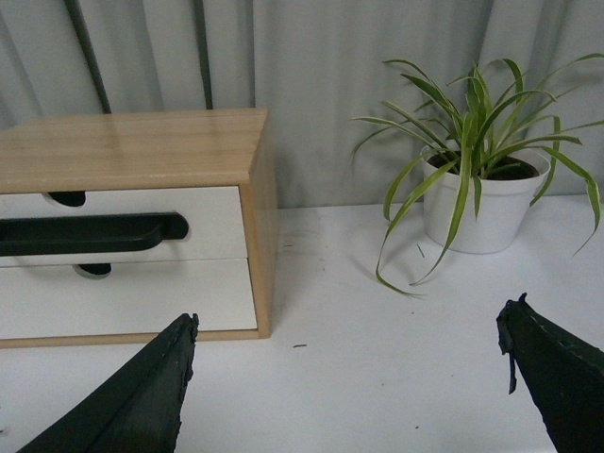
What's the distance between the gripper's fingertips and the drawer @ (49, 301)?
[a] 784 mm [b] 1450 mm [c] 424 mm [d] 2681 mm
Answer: [c] 424 mm
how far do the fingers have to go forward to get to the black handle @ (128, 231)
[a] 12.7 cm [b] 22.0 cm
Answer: [b] 22.0 cm
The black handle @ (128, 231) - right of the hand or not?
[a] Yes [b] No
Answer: [b] No
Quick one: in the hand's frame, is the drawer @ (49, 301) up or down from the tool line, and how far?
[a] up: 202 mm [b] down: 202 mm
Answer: [b] down: 202 mm
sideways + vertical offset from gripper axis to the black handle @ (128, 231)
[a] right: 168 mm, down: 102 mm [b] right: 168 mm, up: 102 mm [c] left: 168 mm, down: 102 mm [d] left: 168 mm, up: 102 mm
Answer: [c] left: 168 mm, down: 102 mm
